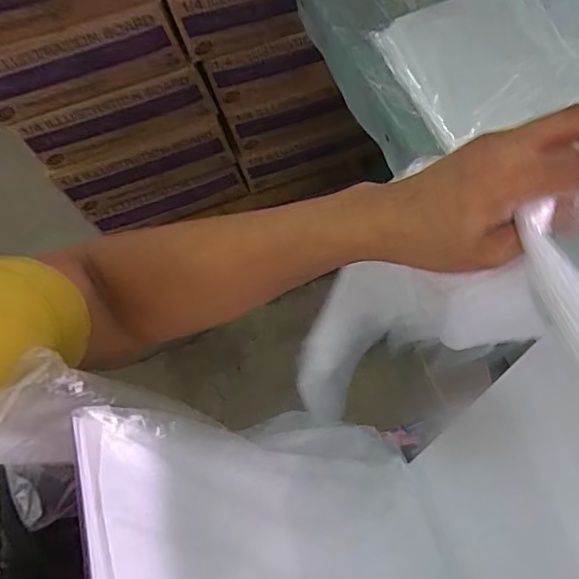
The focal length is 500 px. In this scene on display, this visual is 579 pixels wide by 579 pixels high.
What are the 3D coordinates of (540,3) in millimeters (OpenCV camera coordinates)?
(300, -338, 552)

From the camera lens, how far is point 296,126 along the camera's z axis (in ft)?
4.458

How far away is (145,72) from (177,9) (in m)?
0.174

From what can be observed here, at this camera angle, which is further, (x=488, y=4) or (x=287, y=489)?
(x=488, y=4)

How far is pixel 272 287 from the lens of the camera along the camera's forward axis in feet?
1.034

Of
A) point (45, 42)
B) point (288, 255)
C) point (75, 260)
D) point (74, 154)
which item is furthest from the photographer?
point (74, 154)

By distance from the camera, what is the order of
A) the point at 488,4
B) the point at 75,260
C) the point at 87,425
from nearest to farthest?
the point at 87,425
the point at 75,260
the point at 488,4

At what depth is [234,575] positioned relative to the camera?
229 millimetres

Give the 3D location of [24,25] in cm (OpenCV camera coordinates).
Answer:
(-51.9, -54.8, 122.7)

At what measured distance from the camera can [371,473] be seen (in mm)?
405

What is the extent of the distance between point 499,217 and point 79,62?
123.5 centimetres

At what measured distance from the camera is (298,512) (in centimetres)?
29.5

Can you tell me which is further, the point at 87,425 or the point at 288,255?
the point at 288,255

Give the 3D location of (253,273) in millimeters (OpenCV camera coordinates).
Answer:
(-16, -8, 301)

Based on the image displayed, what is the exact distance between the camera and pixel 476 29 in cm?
58.9

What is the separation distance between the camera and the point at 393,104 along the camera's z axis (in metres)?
0.539

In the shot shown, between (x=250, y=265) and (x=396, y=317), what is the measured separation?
7.42 inches

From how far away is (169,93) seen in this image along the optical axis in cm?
132.2

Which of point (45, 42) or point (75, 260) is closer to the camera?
point (75, 260)

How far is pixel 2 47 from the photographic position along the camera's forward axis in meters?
1.261

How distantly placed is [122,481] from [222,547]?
5.9 cm

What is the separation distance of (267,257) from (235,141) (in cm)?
120.0

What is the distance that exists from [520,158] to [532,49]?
48.2 centimetres
